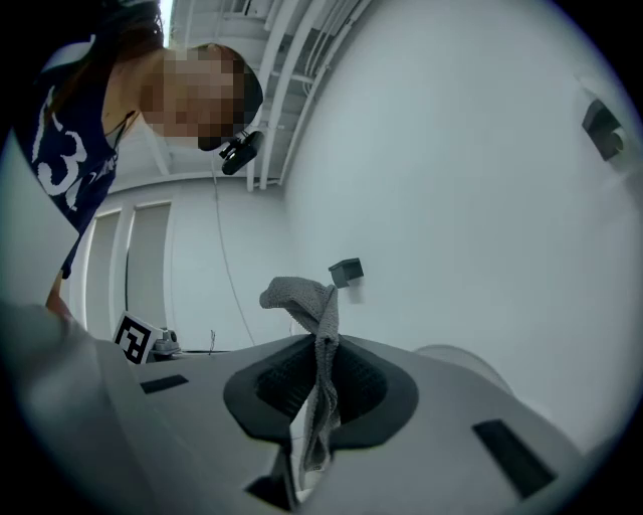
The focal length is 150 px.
### Give the depth of pixel (343,181) relative to the camera. No need to be exact.
93 cm

### Pixel (251,265) and pixel (221,343): which one is nearer to the camera?
pixel (221,343)

### how far is pixel (343,181) from pixel (439,307) in real life
No need to be exact.
88 cm

### How far into the scene is pixel (353,136), counting from the camera? No need to be exact.
78 cm

